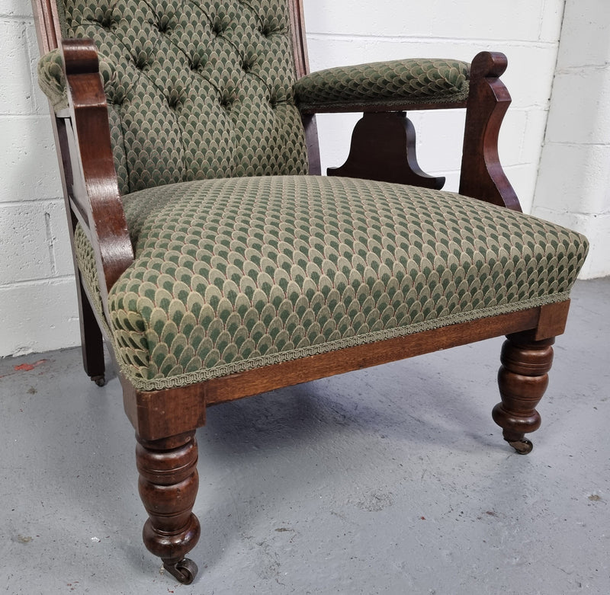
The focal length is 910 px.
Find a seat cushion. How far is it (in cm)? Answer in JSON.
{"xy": [313, 271], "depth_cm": 106.0}
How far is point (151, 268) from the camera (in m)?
1.011
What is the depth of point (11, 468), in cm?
142.3
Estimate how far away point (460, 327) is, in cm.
122.6
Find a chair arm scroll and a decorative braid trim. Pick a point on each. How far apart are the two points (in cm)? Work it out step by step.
Chair arm scroll: pixel (95, 164), depth ≈ 104.2 cm
Decorative braid trim: pixel (325, 348), depth ≈ 111.1 cm
Offset in the image plane ≈ 34.0 cm
Depth offset = 111.1 - 104.2 = 6.9 cm
Total distance = √(offset in the image plane² + depth offset²) = √(34.0² + 6.9²) = 34.7 cm
